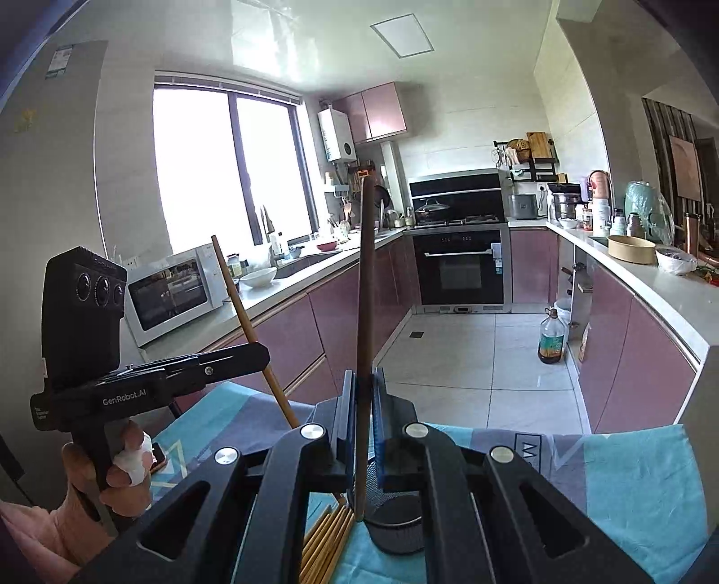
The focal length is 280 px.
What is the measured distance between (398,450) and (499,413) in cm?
139.7

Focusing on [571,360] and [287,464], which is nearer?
[287,464]

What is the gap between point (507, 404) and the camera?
4.063 ft

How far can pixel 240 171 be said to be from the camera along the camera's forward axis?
61.81 inches

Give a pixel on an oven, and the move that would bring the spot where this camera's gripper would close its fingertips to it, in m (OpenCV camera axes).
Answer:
[458,270], offset (0.813, -0.384, 2.076)

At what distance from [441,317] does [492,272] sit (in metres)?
0.611

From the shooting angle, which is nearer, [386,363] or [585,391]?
[585,391]

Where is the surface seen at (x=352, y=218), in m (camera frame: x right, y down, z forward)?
(-0.082, -0.838, 2.377)

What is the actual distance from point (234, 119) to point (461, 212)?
2.045m

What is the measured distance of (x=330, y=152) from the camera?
218.8cm

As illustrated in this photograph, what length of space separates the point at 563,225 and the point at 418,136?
1732mm

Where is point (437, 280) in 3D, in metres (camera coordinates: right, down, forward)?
(0.664, -0.269, 2.323)

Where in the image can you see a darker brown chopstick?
(366, 292)

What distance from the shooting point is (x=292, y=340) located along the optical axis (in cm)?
108.6

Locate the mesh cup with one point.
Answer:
(395, 517)

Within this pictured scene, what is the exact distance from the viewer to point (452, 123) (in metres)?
2.127

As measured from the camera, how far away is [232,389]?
549mm

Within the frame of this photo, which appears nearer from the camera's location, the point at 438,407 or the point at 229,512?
the point at 229,512

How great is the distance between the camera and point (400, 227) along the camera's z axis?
250.2 cm

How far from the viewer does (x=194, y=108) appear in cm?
113.9
